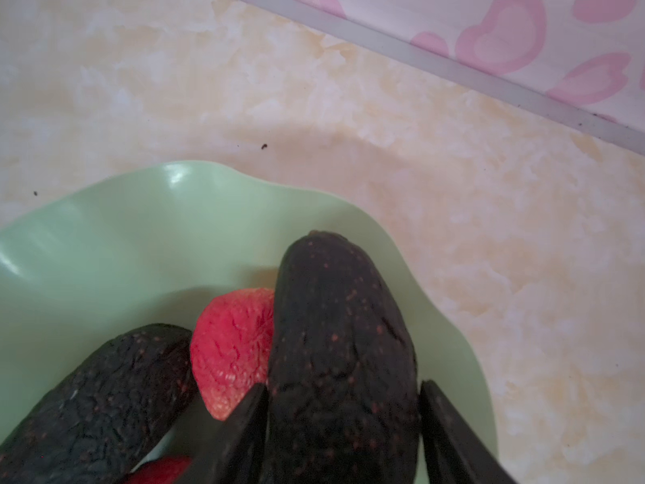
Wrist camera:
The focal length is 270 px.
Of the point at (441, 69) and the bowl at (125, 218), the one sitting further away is the point at (441, 69).
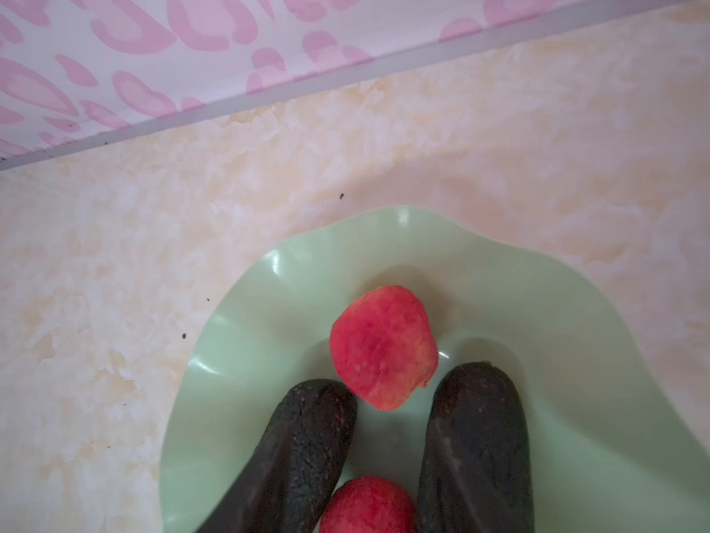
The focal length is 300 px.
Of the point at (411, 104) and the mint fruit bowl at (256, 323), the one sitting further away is the point at (411, 104).
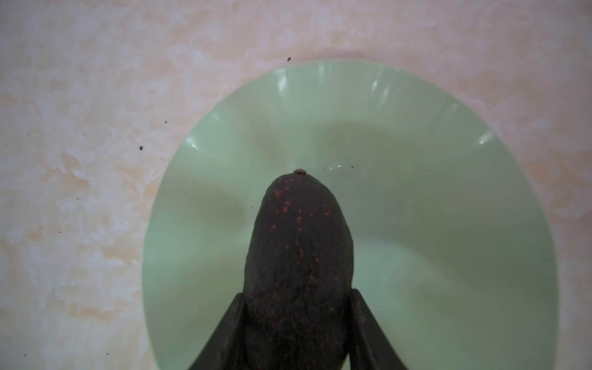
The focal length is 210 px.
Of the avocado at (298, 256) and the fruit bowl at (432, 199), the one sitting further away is the fruit bowl.
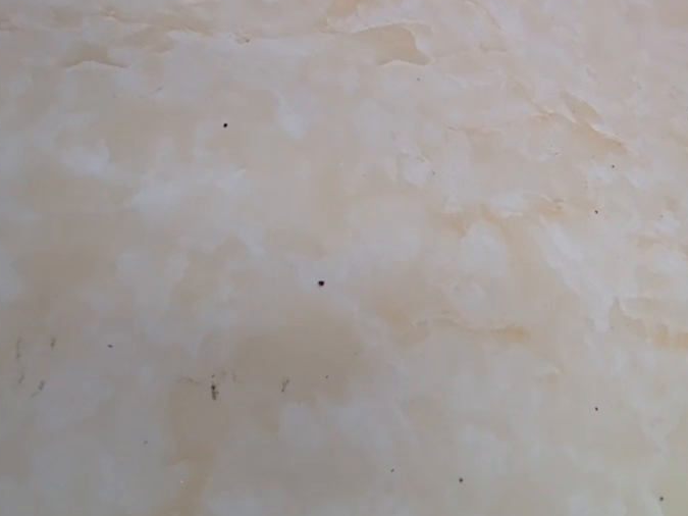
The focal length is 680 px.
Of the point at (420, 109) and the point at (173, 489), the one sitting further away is the point at (420, 109).
